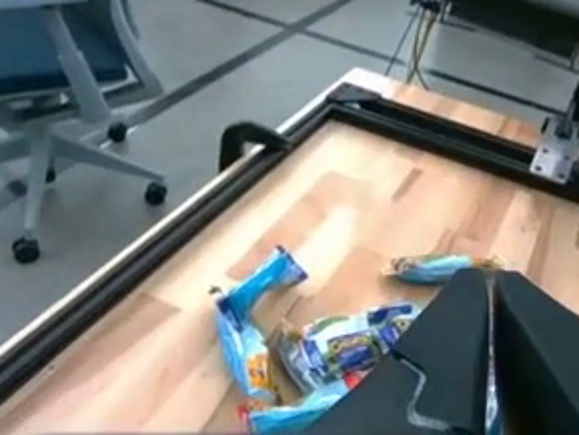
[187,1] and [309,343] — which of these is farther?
[187,1]

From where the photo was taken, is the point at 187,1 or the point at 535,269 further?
the point at 187,1

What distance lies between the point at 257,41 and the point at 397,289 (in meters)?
2.257

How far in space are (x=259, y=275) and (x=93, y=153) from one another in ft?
4.943

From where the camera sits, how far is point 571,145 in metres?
0.720

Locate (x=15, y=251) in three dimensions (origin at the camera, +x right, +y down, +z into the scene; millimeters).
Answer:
(-635, 78, 1720)

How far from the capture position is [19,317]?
160.7 centimetres

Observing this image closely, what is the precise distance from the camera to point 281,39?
270.0 centimetres

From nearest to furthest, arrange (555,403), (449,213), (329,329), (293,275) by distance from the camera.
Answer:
(555,403) → (329,329) → (293,275) → (449,213)

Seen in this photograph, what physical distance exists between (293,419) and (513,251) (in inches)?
10.48

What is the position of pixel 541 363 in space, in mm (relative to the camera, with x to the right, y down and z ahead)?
(28, 17, 70)

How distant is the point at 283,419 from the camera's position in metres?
0.465

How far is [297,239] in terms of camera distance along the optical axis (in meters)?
0.599

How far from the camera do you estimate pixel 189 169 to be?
6.653 feet

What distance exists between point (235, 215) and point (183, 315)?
120mm

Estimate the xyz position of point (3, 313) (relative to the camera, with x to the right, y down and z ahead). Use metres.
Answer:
(-0.619, 0.211, 1.618)

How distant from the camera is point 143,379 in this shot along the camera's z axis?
49.1 centimetres

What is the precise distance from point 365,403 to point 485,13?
1128 mm

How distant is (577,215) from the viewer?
0.633m

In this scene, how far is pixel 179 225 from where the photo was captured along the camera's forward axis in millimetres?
600

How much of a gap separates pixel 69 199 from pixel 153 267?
141.4 centimetres

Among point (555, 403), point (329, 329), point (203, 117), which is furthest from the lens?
point (203, 117)

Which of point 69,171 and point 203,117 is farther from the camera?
point 203,117
